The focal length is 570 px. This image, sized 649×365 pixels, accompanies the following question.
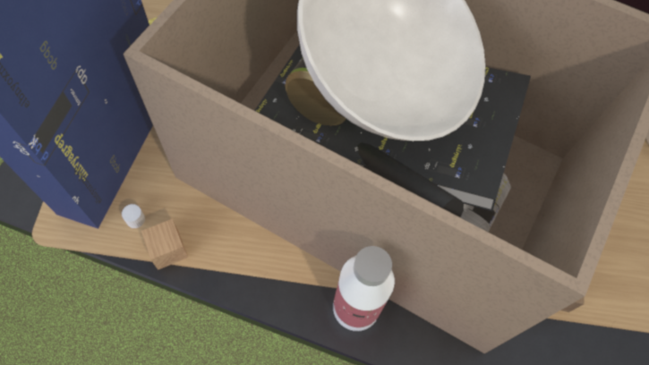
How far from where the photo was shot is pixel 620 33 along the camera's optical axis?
506 millimetres

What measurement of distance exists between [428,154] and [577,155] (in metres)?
0.186

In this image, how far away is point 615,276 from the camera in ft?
2.027

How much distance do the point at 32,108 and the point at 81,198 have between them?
0.139 meters

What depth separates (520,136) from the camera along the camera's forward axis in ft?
2.239

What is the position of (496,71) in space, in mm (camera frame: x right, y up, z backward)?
(174, 113, -585)

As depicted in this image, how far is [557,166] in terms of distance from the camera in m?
0.671

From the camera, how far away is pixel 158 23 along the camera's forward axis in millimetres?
463

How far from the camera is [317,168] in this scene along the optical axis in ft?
1.420

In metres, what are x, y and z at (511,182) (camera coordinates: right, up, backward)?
(0.213, 0.001, -0.659)

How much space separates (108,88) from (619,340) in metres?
0.569

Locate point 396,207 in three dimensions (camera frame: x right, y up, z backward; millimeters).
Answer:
(52, -18, -416)

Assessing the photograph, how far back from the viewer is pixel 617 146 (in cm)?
46.4

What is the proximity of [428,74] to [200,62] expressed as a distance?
218mm

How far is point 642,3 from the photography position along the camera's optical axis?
2.032 metres

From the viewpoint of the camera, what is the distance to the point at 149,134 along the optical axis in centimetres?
66.9

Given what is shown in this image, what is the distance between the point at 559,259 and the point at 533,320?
51mm

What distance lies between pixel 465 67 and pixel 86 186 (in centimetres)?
38.2
